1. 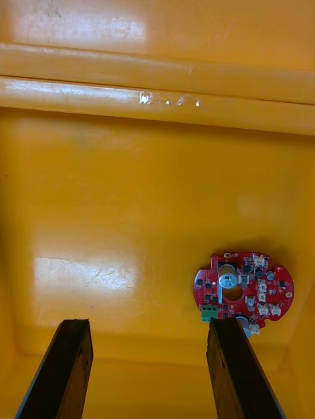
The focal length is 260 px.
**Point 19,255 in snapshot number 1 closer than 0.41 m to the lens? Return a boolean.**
true

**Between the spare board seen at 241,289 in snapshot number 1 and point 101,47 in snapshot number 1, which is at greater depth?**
spare board seen at 241,289 in snapshot number 1

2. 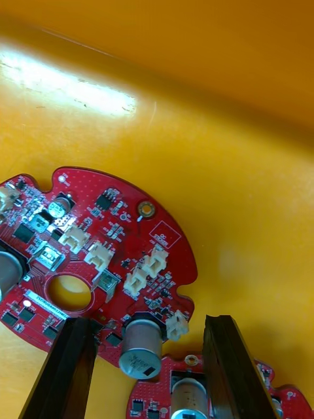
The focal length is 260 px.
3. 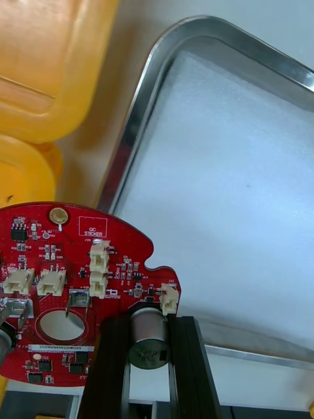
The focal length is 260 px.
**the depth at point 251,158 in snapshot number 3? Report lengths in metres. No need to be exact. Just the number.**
0.22

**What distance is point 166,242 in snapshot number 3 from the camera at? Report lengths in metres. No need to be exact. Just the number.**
0.24

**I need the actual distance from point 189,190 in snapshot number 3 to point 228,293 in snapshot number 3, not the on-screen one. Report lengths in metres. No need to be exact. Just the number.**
0.13

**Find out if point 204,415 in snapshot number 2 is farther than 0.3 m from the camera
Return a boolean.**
false

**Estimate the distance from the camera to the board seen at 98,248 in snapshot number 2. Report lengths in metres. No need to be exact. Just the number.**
0.10

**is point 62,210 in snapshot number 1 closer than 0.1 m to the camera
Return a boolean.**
false

